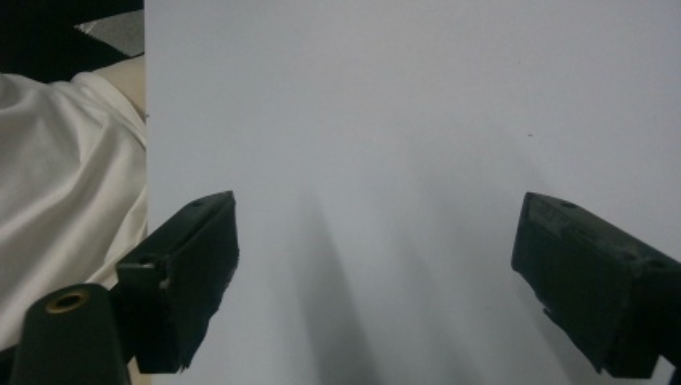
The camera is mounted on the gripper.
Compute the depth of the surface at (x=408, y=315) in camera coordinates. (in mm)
About 133 mm.
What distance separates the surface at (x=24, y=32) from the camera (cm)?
About 33.7 cm from the camera.
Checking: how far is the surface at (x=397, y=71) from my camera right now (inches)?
Maybe 8.1 in.
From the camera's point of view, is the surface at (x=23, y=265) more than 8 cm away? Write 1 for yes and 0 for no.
1
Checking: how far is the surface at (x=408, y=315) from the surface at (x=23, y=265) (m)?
Straight line: 0.211 m.
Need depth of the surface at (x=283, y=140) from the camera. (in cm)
The camera is 18.8 cm from the surface at (x=283, y=140).
